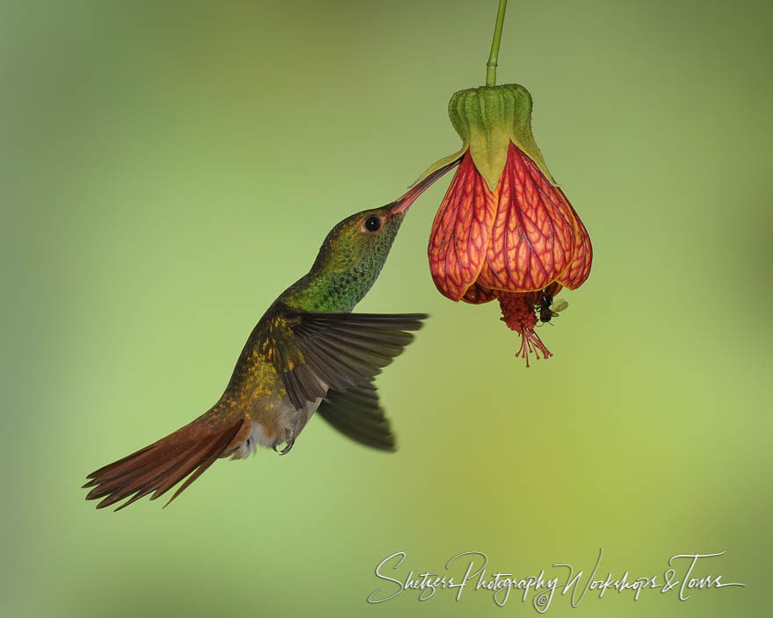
Input: Give me the range from the camera to the surface at (x=277, y=325).
Output: Around 0.273 m.
Input: Please tell me whether the surface at (x=254, y=359) or the surface at (x=523, y=229) is farther from the camera.
Output: The surface at (x=254, y=359).
Input: From where this photo was taken, how far away is the hummingbird?
Output: Around 0.269 m.
Input: In this picture, how far from the camera is the surface at (x=572, y=251)?
Output: Around 0.241 m.
Input: From the surface at (x=572, y=251), how far is the hummingbird at (x=292, y=366)?
Output: Around 0.065 m.
Input: Between the surface at (x=254, y=359) and the surface at (x=523, y=229), how far is it?
Output: Around 0.076 m.
